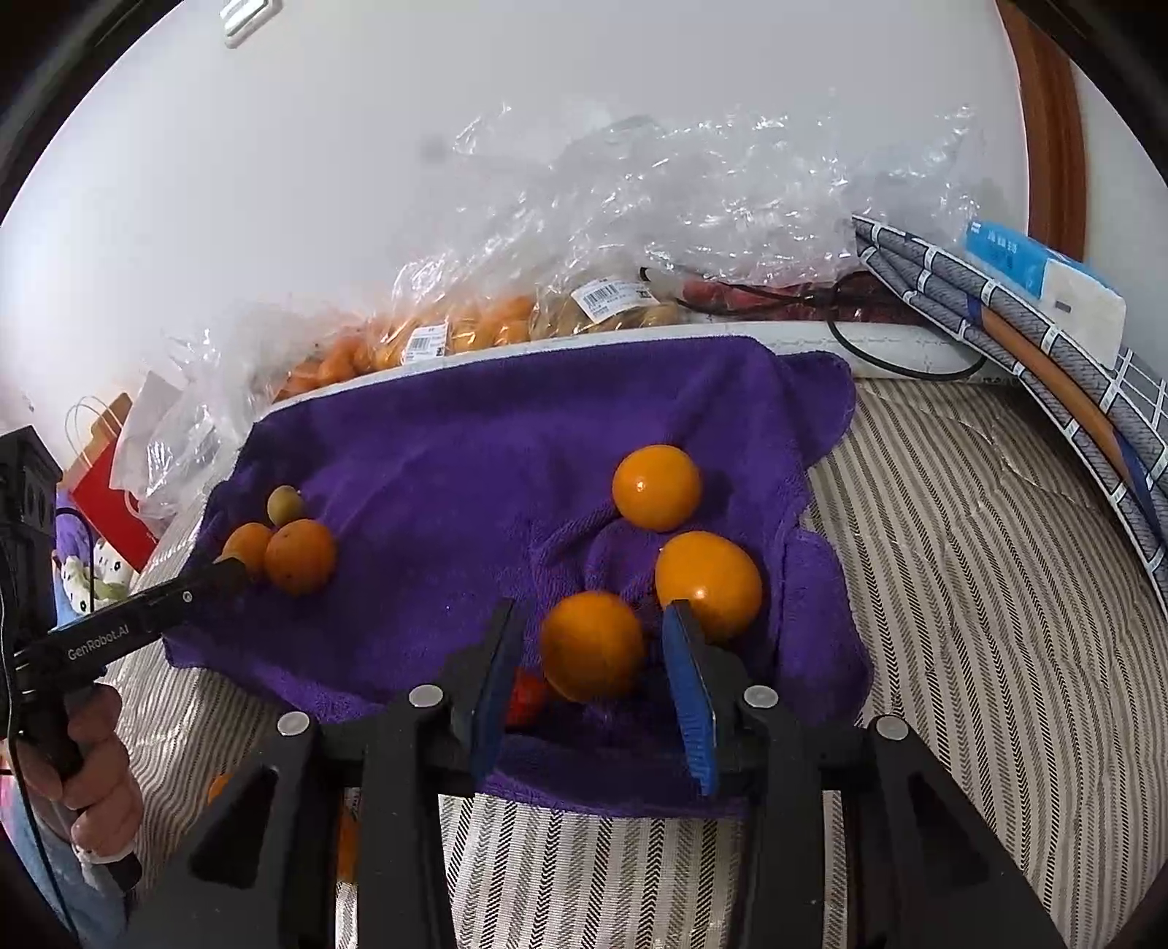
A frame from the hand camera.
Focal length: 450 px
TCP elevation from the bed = 0.031 metres
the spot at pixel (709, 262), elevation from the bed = 0.058 metres
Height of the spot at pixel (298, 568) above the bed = 0.026 metres
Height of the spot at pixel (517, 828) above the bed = 0.000 metres
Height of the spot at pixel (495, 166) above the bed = 0.153 metres
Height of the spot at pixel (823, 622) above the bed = 0.035 metres
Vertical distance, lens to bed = 0.145 metres
